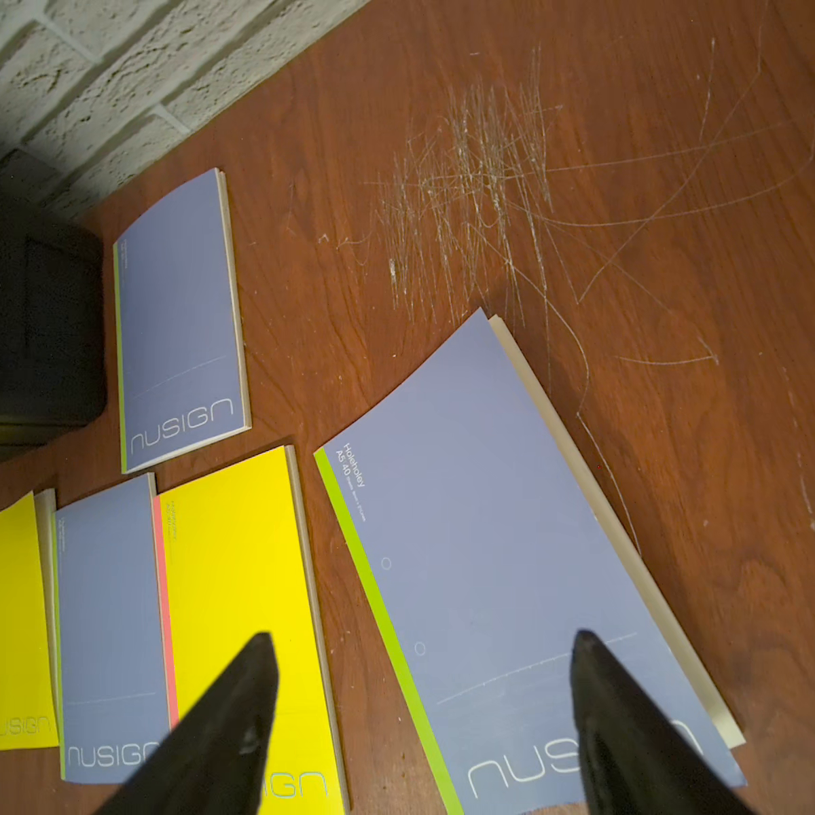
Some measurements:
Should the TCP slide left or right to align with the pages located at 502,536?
right
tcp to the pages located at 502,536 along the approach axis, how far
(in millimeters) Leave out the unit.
130
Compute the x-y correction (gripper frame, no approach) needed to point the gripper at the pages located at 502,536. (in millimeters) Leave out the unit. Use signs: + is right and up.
[37, -83]
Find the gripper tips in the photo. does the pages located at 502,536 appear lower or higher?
higher
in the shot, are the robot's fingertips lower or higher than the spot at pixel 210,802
higher
